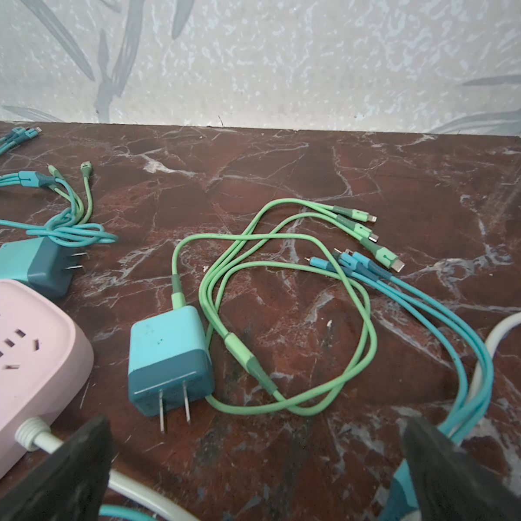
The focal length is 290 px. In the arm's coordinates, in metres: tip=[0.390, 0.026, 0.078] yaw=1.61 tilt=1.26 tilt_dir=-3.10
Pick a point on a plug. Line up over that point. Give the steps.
Plug: pixel (170, 364)
Spot straight below the gripper: (255, 480)
Gap right in the picture ≈ -0.042 m
Gap up in the picture ≈ 0.043 m
Picture right, in the arm's axes = (cos(yaw), sin(yaw)) = (cos(1.61), sin(1.61)) = (-0.039, 0.999)
Picture up, in the arm's axes = (-sin(yaw), cos(yaw)) = (-0.999, -0.039)
Move = gap right × picture right + gap up × picture up = -0.042 × (-0.039, 0.999) + 0.043 × (-0.999, -0.039) = (-0.041, -0.044) m
Target = tip + move = (0.390, 0.026) + (-0.041, -0.044) = (0.349, -0.018) m
Distance to move = √((-0.041)² + (-0.044)²) = 0.060 m
Lined up before moving (within 0.02 m)? 0.060 ≥ 0.02, so no
